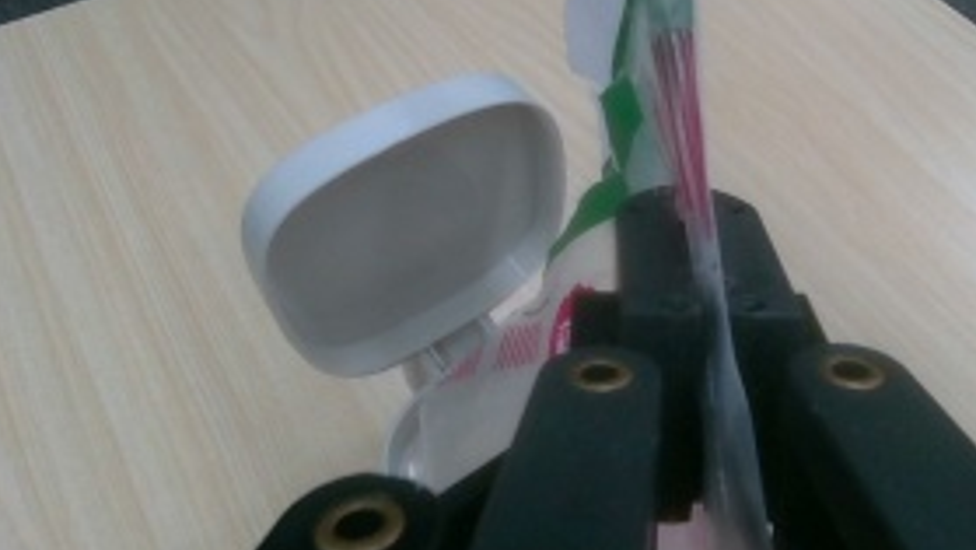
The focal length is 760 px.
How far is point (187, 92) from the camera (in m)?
0.382
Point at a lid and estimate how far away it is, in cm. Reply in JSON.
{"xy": [404, 211], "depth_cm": 16.5}
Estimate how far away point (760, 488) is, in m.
0.075
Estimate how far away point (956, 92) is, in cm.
42.4
